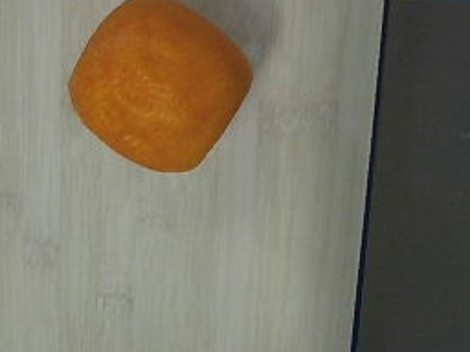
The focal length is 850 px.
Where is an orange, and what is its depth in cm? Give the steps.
Pixel: (158, 81)
Opposite edges: (91, 36), (225, 130)
Size in the image = √((225 - 91)² + (130 - 36)²) = 164 px
Real size ≈ 6.3 cm
Distance from the camera = focal length · real size / size in the image = 850 · 6.3 / 164 = 32.7 cm
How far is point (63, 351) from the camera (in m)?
0.422
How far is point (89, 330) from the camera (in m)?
0.418
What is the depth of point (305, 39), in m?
0.367
